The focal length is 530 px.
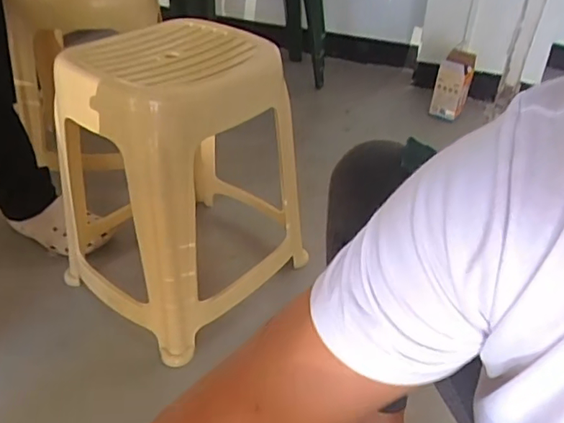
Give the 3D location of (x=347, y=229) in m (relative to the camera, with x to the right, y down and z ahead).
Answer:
(0.076, 0.020, 0.614)

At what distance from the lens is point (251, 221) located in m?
1.192

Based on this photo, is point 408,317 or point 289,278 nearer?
point 408,317

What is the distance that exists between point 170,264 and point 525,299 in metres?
0.660

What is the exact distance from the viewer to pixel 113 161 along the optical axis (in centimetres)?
131.1

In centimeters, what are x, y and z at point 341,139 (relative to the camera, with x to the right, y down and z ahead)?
(18.9, -23.0, 169.3)

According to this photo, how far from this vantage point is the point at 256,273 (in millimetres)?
998

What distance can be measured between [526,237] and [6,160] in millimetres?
1053

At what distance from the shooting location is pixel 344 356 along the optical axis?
280 millimetres

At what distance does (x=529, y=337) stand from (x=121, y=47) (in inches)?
29.56

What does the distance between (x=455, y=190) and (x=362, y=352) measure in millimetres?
98

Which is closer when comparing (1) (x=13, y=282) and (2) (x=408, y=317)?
(2) (x=408, y=317)

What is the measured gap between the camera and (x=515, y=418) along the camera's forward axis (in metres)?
0.257

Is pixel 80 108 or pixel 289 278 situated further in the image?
pixel 289 278

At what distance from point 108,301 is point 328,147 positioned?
0.832 metres

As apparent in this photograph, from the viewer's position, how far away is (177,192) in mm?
774

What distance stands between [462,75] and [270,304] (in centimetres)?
100.8

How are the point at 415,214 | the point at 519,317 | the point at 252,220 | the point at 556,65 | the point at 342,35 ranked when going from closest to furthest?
the point at 519,317 → the point at 415,214 → the point at 252,220 → the point at 556,65 → the point at 342,35

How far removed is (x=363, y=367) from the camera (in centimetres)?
27.8

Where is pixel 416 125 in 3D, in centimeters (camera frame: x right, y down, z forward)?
(45.5, -29.0, 179.9)

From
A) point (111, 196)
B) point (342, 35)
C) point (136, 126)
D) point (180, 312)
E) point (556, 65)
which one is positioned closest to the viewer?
point (136, 126)

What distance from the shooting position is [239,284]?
3.178ft

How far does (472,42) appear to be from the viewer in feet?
5.456
